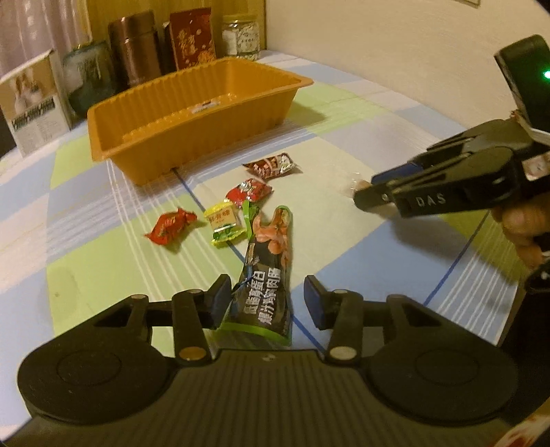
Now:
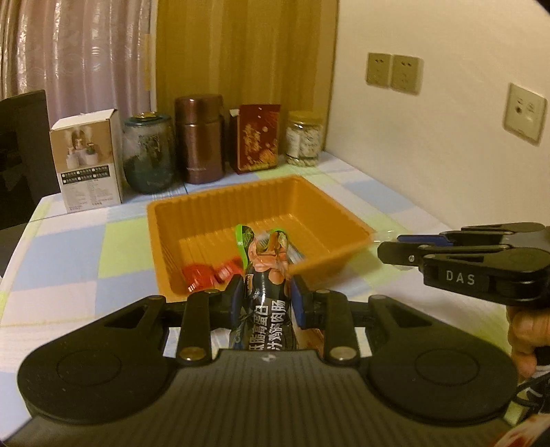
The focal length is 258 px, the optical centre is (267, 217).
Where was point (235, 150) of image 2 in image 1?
[173, 58]
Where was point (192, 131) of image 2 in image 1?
[127, 46]
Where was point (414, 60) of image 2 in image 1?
out of view
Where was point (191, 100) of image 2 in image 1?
[123, 19]
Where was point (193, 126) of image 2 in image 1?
[127, 41]
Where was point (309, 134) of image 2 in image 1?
[245, 31]
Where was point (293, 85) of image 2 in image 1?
out of view
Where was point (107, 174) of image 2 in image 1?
[53, 106]
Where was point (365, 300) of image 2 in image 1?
[311, 145]
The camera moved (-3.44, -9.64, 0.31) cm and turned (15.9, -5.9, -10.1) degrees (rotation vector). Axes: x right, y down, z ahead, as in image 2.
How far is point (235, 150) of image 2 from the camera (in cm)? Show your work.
In image 1: (173, 58)
Lens distortion: too large to triangulate
Depth ≈ 58.8 cm
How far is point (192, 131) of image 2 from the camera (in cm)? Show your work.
In image 1: (127, 46)
Lens distortion: too large to triangulate
Depth ≈ 50.4 cm
